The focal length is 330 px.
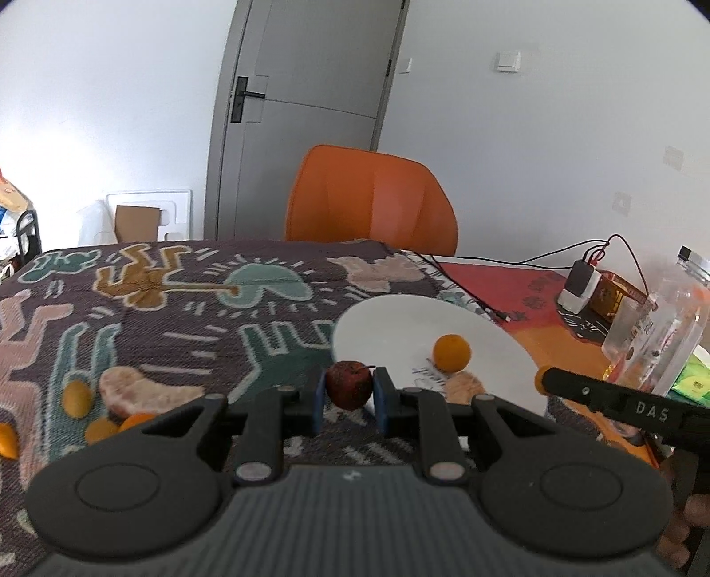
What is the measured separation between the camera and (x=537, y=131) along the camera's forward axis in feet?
2.698

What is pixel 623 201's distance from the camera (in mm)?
607

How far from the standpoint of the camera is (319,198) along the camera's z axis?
0.738 meters

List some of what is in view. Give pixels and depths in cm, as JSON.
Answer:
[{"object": "orange chair", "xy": [373, 199], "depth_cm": 84.4}, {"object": "small dark red fruit", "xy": [349, 383], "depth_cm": 13.1}, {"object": "patterned cloth", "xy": [176, 311], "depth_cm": 31.4}, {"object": "white plate", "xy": [389, 328], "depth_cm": 33.5}]

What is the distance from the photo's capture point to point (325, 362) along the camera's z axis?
294 mm

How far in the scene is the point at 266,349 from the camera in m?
0.294

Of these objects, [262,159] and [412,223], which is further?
[262,159]

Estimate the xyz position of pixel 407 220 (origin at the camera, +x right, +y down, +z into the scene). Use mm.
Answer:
(152, -205, 867)

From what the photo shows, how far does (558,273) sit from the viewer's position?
790mm

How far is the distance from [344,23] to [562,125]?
4.040ft

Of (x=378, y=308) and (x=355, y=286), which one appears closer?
(x=378, y=308)

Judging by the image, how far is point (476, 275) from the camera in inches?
23.83

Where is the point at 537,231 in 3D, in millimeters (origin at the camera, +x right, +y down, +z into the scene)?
(575, -203, 889)

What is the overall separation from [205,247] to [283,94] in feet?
4.297

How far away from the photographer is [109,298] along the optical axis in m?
0.300

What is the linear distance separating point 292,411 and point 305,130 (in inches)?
66.66

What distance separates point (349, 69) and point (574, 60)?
1.153 meters

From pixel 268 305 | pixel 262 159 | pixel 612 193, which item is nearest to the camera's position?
pixel 268 305
